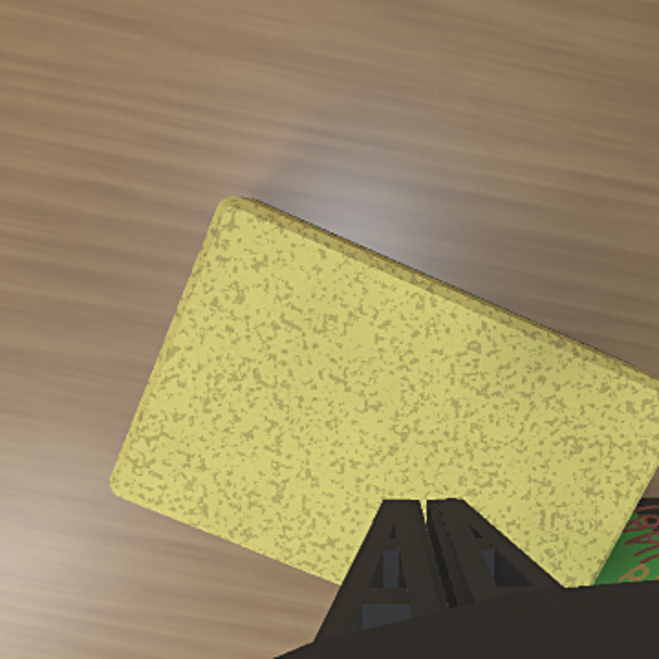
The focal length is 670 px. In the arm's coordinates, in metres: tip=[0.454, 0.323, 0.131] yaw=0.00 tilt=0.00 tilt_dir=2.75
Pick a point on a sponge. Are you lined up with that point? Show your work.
Sponge: pixel (379, 407)
Where the gripper would land: (403, 462)
Error right in the image: about -0.005 m
Error up in the image: about 0.012 m
Image right, in the arm's axes = (cos(yaw), sin(yaw)) = (cos(0.00), sin(0.00)) = (1.000, 0.000)
Image up, in the arm's axes = (-sin(yaw), cos(yaw)) = (0.000, 1.000)
Move = error right * image right + error up * image up = -0.005 * (1.000, 0.000) + 0.012 * (0.000, 1.000) = (-0.005, 0.012) m
Goal = tip + move = (0.454, 0.323) + (-0.005, 0.012) = (0.449, 0.335) m
Length of the move = sqrt((-0.005)^2 + 0.012^2) = 0.013 m
Lined up (within 0.02 m)? 0.013 < 0.02, so yes
